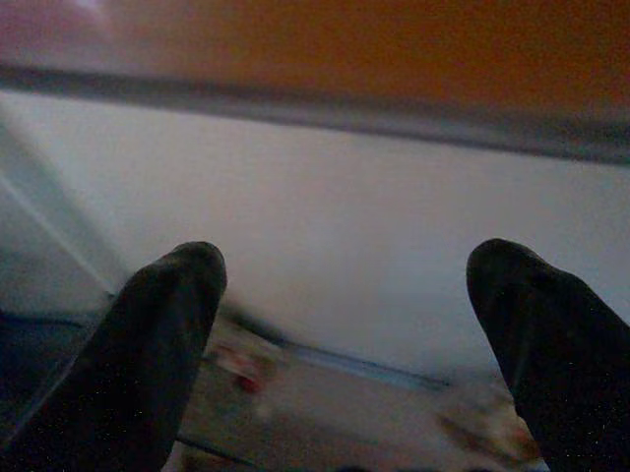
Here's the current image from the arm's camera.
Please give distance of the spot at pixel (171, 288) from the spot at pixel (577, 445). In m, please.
Roughly 0.074 m.
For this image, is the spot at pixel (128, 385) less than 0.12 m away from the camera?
yes
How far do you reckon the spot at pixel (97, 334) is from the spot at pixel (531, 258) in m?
Around 0.085 m, point to point.
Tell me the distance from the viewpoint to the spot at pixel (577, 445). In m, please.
0.064 m or so.
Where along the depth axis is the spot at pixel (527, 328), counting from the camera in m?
Somewhere near 0.077 m.
